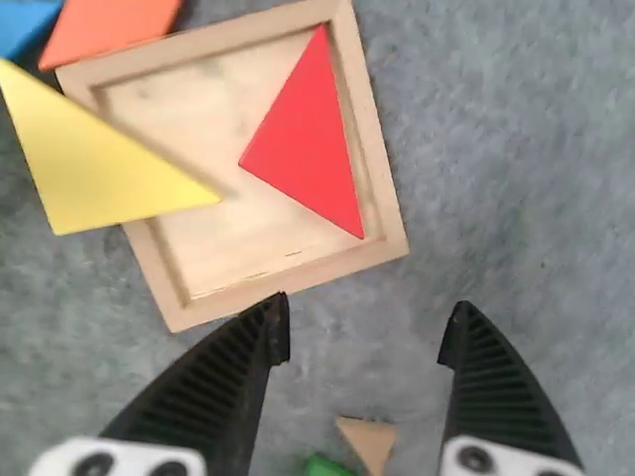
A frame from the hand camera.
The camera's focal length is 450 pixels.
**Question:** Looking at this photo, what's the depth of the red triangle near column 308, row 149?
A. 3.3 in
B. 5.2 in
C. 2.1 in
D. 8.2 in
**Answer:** D.

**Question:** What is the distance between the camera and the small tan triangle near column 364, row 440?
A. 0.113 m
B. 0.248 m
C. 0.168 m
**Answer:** B.

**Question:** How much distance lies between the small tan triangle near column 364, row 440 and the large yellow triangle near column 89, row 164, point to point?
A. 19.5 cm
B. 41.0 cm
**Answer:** A.

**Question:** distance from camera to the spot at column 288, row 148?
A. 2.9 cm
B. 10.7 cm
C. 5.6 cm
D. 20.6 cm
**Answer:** D.

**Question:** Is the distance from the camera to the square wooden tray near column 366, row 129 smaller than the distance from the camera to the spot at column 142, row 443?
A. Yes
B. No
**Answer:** B.

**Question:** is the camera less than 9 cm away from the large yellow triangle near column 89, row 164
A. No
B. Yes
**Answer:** A.

